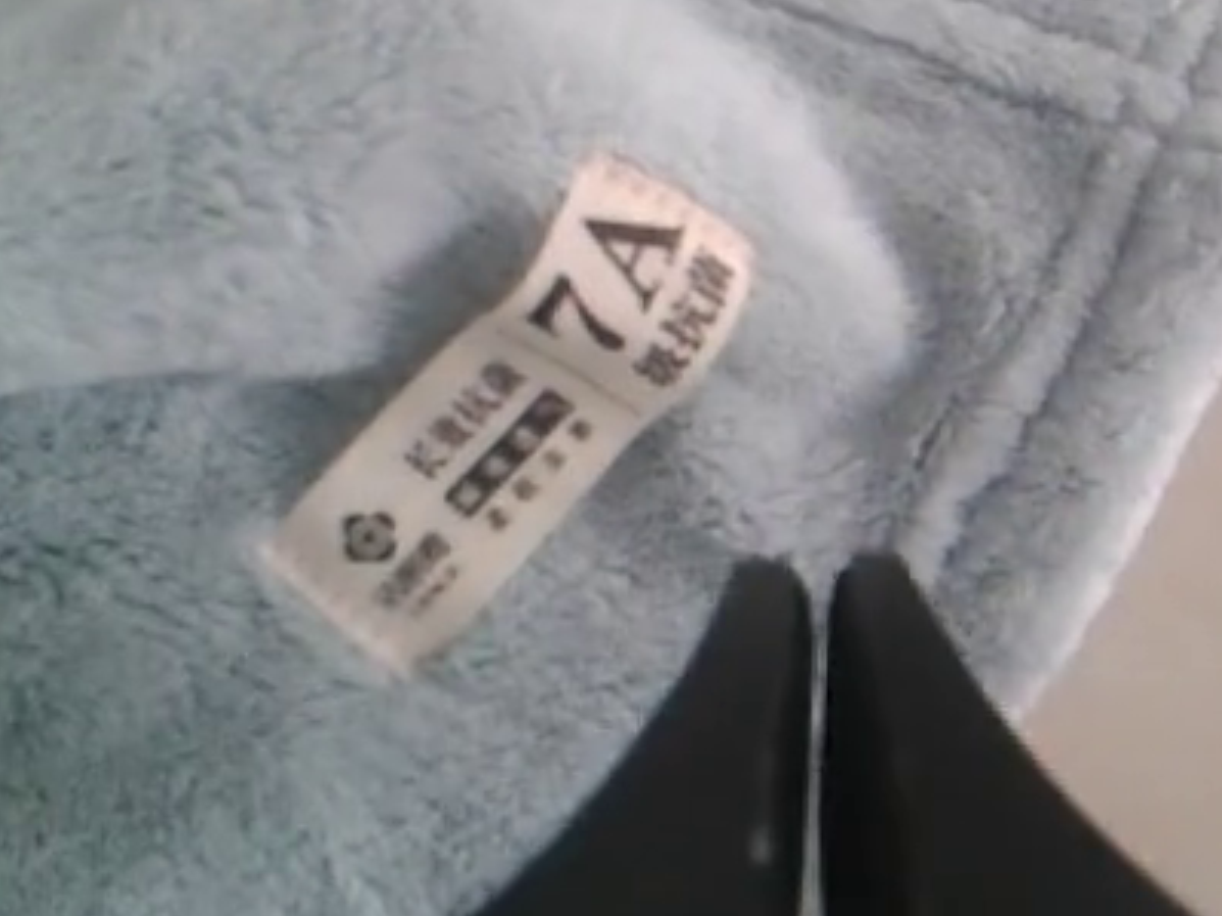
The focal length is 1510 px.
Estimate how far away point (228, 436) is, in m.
0.149
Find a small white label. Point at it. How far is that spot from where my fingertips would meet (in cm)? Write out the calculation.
Where the fingertips would meet: pixel (824, 672), depth ≈ 12.0 cm
Small white label: pixel (479, 458), depth ≈ 14.9 cm
Forward = object depth − fingertip depth = 14.9 − 12.0 = 2.9 cm
Right of the fingertips ≈ -3.4 cm
Down from the fingertips ≈ -1.3 cm
Distance = √(forward² + right² + down²) = √(2.9² + (-3.4)² + (-1.3)²) = 4.7 cm
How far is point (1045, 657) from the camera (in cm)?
15.4
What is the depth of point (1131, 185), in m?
0.159
